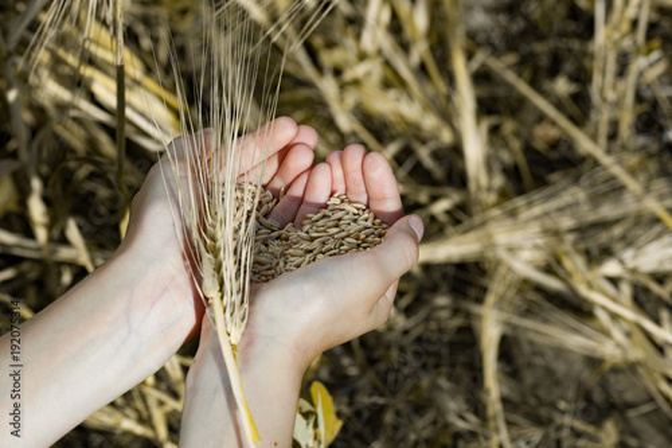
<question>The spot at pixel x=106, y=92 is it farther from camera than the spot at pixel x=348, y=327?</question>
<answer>Yes</answer>
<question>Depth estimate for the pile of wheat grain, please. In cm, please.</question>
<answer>55.7</answer>
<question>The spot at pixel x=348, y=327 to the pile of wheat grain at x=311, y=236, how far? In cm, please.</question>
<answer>5.7</answer>
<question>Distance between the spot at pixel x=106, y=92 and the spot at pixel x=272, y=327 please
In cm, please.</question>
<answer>23.4</answer>
